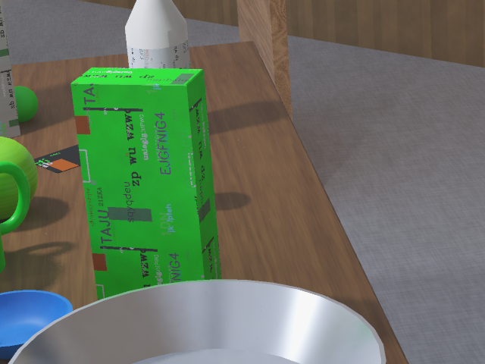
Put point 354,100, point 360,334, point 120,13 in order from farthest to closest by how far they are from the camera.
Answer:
point 120,13
point 354,100
point 360,334

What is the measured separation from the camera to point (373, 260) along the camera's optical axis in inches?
96.94

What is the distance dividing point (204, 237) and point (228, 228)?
150mm

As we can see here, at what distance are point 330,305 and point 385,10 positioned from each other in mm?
2943

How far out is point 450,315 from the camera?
2232 millimetres

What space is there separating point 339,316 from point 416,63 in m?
2.848

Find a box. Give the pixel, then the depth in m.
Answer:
[146, 177], 0.955 m

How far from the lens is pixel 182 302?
918 millimetres

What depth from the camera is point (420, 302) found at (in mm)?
2285

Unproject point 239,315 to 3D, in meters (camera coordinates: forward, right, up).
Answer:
(0.912, -0.002, -0.094)

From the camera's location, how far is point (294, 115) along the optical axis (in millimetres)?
3300

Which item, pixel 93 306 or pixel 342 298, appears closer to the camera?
pixel 93 306

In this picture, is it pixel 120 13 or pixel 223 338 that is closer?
pixel 223 338

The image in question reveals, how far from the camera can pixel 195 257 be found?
38.12 inches

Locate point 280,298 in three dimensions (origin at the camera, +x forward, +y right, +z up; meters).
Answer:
(0.903, 0.026, -0.081)

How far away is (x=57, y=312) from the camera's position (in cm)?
96.2

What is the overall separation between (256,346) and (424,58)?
286.7cm

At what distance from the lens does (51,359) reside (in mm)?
863
